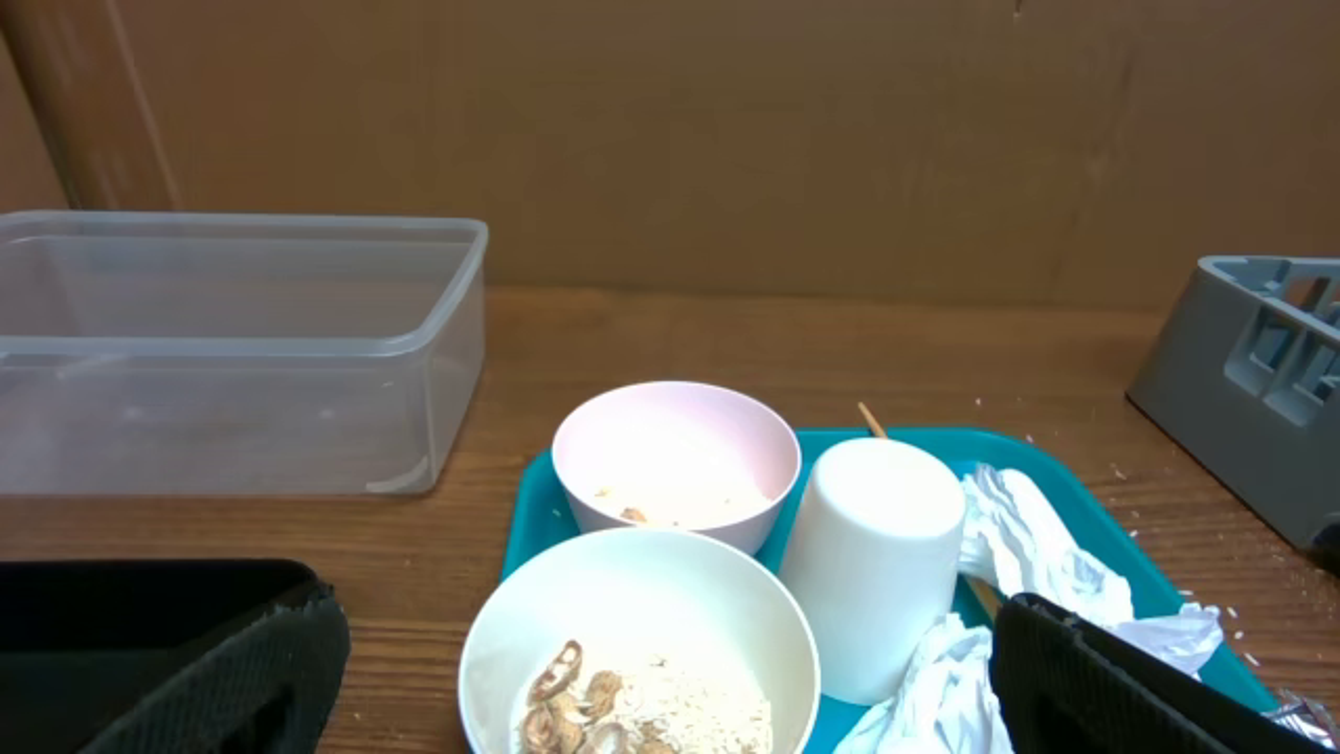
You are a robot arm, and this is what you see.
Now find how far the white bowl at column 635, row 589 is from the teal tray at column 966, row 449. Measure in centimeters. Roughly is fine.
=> Estimated: 23 cm.
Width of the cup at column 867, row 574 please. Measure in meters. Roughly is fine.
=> I'd estimate 0.06 m.
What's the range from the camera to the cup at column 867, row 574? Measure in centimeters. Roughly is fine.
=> Depth: 24 cm.
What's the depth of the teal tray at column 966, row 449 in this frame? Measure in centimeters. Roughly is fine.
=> Around 40 cm.
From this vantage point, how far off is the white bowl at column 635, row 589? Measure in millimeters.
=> Around 276 mm.
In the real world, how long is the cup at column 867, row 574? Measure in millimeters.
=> 101 mm, roughly.
